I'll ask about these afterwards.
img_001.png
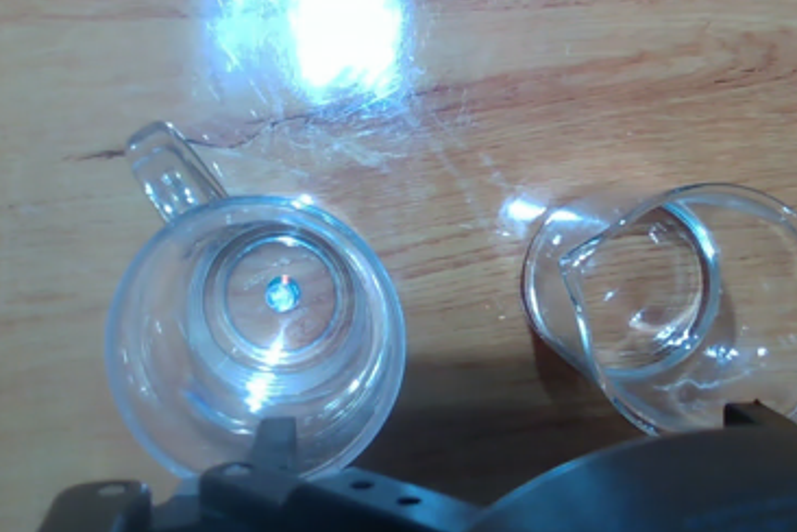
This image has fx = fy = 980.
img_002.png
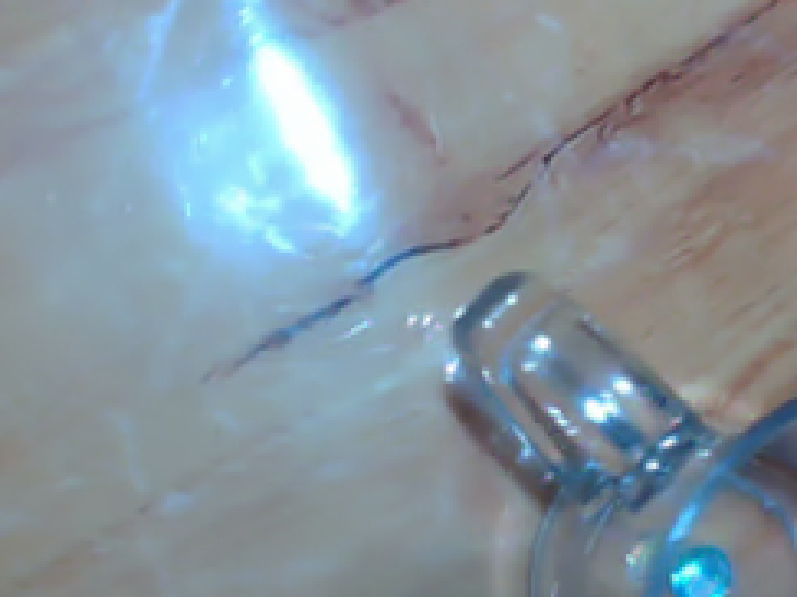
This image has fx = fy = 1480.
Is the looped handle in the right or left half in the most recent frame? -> right
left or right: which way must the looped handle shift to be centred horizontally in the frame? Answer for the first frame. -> right
